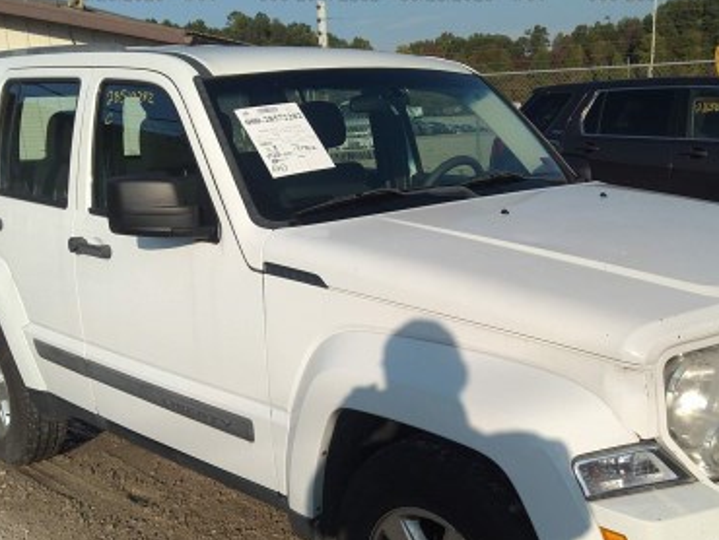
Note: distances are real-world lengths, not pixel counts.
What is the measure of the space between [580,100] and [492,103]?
4807mm

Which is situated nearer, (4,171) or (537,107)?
(4,171)

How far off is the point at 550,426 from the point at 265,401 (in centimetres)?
121

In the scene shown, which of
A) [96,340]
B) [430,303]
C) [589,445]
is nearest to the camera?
[589,445]

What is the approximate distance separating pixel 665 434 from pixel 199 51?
2440 millimetres

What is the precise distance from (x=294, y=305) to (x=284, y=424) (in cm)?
41

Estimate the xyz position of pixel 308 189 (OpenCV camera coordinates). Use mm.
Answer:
(-182, -286, 3336)

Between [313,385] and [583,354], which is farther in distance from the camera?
[313,385]

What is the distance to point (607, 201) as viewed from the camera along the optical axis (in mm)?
3593

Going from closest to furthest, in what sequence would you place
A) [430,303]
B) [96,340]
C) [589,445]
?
1. [589,445]
2. [430,303]
3. [96,340]

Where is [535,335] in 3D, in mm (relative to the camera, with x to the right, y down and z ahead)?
(461, 170, 2384)

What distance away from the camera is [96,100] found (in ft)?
12.9

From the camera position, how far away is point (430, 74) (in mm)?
4244

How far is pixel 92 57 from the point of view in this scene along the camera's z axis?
13.2ft

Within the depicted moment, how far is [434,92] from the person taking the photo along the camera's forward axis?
4.16 metres

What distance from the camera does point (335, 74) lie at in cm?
386

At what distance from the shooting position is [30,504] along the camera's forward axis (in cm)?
454

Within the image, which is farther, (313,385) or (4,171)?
(4,171)

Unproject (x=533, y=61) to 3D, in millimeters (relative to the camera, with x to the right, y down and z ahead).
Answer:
(5816, -6949, 30991)

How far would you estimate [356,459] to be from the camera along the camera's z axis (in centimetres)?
298

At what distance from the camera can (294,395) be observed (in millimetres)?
3009

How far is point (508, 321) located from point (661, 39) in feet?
121

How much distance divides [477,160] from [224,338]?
1.37 metres
